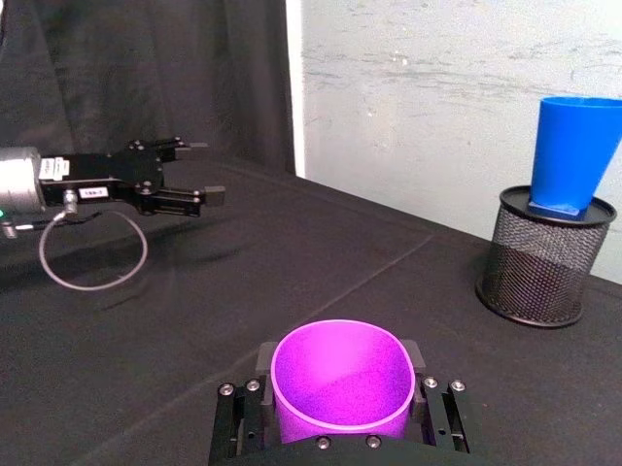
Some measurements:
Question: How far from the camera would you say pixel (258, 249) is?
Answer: 453 mm

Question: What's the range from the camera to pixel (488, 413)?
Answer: 247 mm

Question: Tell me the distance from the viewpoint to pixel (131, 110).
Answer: 752 mm

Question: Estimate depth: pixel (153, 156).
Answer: 370 mm

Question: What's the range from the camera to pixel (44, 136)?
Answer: 666 mm

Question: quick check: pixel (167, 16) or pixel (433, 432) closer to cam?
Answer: pixel (433, 432)

